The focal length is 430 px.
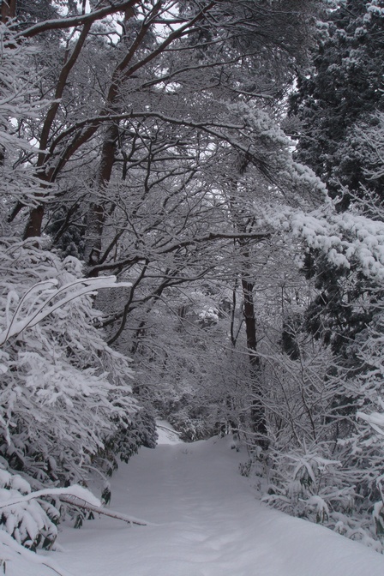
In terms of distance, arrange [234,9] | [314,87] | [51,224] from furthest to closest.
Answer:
[314,87], [51,224], [234,9]

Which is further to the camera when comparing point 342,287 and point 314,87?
point 314,87

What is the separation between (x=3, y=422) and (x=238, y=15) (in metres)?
6.17

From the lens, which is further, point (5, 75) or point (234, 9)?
point (234, 9)

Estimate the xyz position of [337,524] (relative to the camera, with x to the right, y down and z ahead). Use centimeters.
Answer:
(144, 233, 425)

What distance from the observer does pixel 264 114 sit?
233 inches

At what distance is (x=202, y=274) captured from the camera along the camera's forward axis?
6.46m

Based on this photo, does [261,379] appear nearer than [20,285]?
No

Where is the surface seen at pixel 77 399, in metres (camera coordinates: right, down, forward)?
(-1.06, 1.04, 4.00)

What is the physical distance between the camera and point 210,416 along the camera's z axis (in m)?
12.0

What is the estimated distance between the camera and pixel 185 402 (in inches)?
875

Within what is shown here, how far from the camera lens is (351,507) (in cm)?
515

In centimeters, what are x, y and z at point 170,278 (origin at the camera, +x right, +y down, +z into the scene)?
(-32, -15, 638)

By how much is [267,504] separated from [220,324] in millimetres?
8300

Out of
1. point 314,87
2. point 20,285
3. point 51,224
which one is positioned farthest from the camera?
point 314,87

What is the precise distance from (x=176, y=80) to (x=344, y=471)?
590cm

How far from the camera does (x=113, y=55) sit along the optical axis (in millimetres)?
7094

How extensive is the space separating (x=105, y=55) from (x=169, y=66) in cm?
129

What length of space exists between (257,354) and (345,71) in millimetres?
6669

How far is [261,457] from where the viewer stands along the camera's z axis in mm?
9914

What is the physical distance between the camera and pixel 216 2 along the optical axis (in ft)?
19.3

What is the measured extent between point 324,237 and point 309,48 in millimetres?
3819

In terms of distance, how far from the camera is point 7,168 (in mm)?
4520
